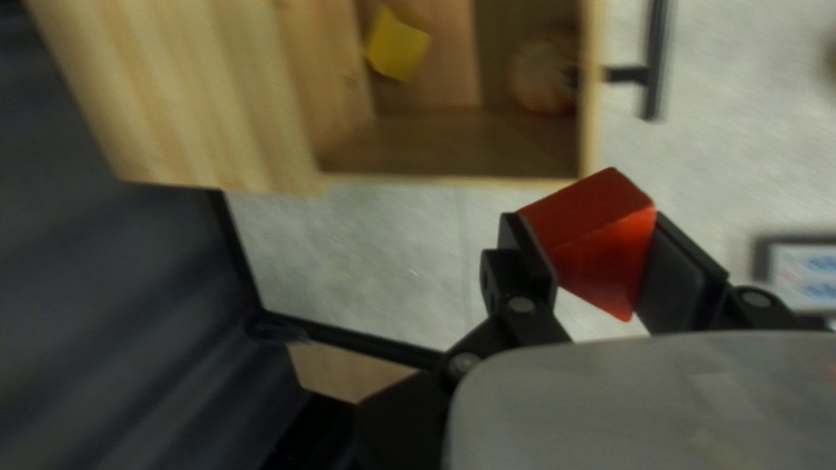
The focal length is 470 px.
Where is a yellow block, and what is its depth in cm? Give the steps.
Position in the image: (396, 41)
Edges: (369, 33), (422, 57)
Span in the image = sqrt((422 - 369)^2 + (57 - 33)^2) = 58 px
True span: about 4.5 cm
Distance = focal length * true span / span in the image = 470 * 4.5 / 58 = 36.5 cm
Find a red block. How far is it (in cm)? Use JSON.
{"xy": [590, 221], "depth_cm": 13.8}
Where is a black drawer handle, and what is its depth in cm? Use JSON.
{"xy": [642, 74], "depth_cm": 26.2}
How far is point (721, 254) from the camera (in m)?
0.38
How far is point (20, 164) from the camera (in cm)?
49.8
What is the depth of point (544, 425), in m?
0.07
